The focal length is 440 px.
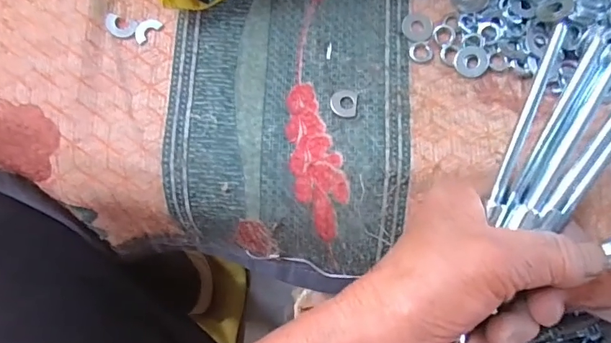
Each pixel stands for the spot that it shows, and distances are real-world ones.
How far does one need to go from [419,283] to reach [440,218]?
3.5 cm

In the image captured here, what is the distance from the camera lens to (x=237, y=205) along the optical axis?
0.844 ft

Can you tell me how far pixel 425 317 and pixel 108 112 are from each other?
20.1 cm

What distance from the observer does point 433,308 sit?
7.43 inches

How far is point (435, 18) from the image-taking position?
0.27 meters

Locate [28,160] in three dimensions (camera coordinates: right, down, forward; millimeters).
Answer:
(-162, -7, 252)

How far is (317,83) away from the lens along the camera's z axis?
10.33 inches

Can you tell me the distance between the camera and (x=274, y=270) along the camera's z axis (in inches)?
11.84

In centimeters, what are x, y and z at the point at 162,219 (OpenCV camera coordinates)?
(-9.1, 3.0, 27.7)

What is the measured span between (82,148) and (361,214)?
16.5 cm

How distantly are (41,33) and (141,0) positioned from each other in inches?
2.43

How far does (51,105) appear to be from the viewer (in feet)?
0.82

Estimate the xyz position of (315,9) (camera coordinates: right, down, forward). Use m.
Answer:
(0.006, -0.099, 0.271)

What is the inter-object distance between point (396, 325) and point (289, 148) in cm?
11.1

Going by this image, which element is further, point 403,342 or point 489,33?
point 489,33

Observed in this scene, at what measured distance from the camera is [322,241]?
268 millimetres

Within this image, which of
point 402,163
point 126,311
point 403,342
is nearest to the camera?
point 403,342

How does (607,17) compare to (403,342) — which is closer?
(403,342)

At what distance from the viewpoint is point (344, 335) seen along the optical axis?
0.20 m

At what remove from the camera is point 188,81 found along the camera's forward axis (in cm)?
25.9

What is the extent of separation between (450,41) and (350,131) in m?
0.08

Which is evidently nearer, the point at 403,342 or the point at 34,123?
the point at 403,342

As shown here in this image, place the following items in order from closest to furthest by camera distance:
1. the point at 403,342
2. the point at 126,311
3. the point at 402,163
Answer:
1. the point at 403,342
2. the point at 402,163
3. the point at 126,311
